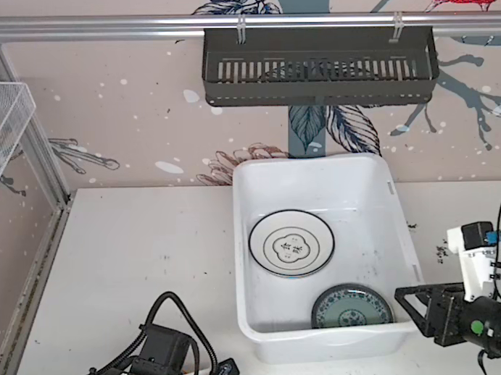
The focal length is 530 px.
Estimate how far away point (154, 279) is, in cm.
108.9
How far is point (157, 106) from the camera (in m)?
1.102
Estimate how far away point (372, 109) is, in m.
1.126
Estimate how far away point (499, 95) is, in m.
1.090
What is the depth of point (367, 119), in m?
1.146
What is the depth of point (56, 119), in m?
1.110
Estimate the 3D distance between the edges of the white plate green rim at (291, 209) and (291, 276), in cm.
16.1
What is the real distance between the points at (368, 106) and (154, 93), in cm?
44.7
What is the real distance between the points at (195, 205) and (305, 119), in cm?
32.4
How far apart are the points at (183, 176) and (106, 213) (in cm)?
19.8
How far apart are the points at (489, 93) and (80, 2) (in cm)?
80.5
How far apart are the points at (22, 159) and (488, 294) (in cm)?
97.9
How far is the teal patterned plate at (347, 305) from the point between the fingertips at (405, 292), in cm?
31.9
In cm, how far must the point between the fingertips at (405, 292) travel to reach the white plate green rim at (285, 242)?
43.9
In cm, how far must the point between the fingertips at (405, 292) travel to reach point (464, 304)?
10.4
